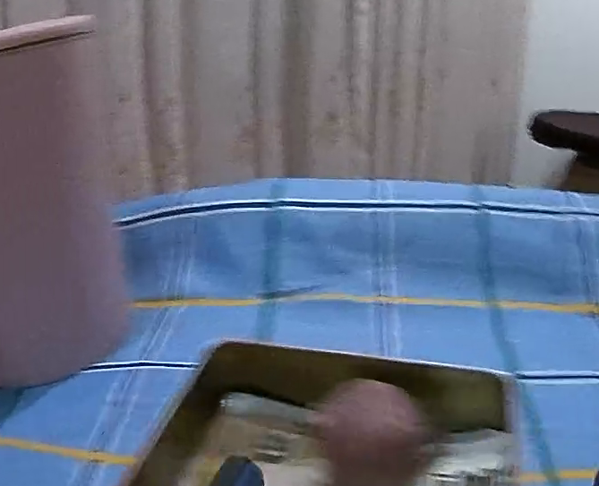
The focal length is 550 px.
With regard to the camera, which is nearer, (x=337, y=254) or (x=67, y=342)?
(x=67, y=342)

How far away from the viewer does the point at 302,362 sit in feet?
0.873

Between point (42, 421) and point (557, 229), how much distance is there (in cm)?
38.0

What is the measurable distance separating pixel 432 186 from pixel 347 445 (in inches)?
10.88

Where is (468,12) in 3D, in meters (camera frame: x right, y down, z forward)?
(0.610, -0.921, 1.958)

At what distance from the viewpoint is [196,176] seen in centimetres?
129.7

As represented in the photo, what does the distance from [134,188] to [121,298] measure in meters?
0.730

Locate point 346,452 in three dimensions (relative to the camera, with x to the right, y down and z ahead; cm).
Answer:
(1.7, 8.2, 20.6)

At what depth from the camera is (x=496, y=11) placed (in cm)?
209.5

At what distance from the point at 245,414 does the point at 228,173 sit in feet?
3.521

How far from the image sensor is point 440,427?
25.8cm

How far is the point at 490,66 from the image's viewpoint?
217.2 cm

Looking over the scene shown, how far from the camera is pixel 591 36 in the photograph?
7.207 ft

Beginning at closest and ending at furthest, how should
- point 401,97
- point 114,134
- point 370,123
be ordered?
point 114,134 → point 370,123 → point 401,97

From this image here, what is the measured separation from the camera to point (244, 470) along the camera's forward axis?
0.348 ft

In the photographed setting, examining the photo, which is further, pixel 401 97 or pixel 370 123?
pixel 401 97

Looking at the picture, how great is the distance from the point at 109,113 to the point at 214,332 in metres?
0.764

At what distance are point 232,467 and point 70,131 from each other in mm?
258

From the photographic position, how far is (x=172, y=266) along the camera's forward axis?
43.0 centimetres

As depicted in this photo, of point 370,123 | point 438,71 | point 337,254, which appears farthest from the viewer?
point 438,71

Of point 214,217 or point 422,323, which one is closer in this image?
point 422,323

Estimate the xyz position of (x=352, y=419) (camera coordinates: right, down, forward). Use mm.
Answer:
(20, 69, 208)

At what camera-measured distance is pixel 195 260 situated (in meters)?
0.427
